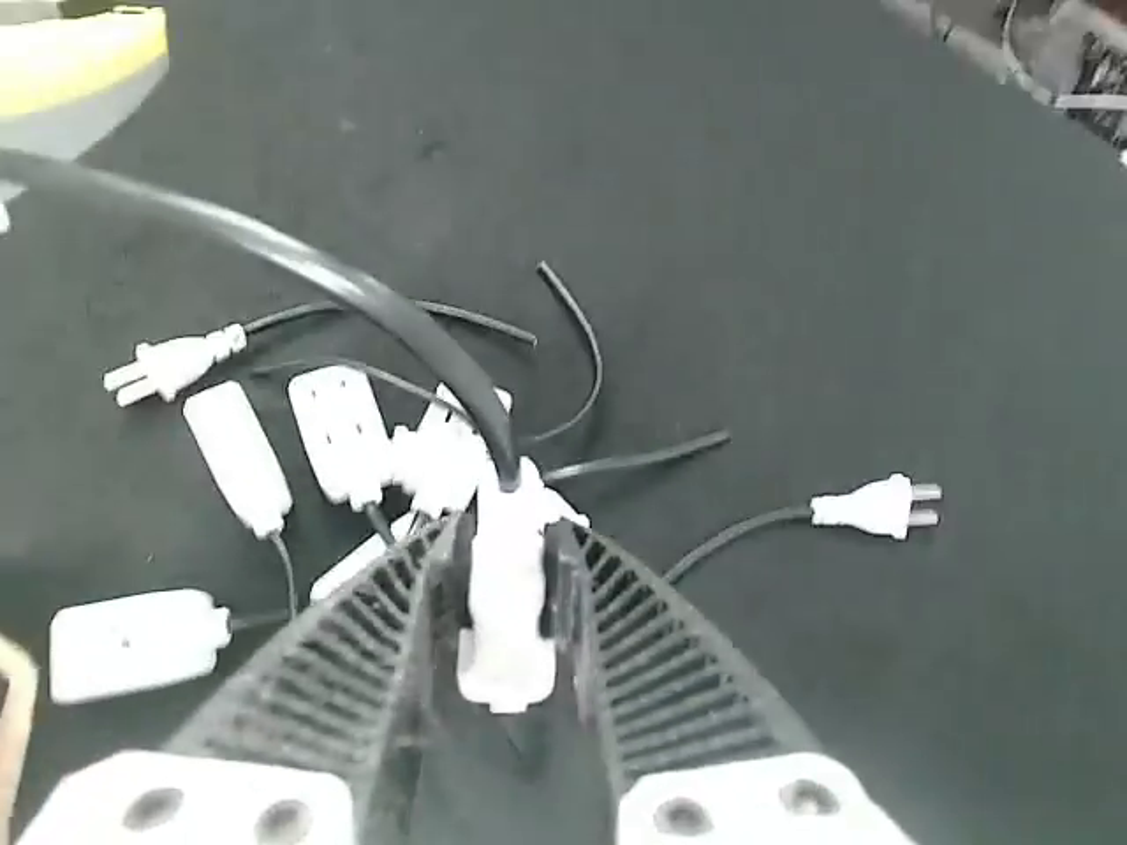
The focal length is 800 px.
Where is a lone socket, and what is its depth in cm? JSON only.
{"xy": [138, 643], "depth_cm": 27.8}
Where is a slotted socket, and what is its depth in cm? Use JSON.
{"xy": [346, 433], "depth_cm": 31.1}
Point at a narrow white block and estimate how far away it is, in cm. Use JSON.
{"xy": [235, 455], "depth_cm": 30.5}
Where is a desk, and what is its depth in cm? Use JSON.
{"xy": [795, 212], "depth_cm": 38.2}
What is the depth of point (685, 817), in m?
0.075
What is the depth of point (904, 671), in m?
0.323
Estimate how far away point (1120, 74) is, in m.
1.193
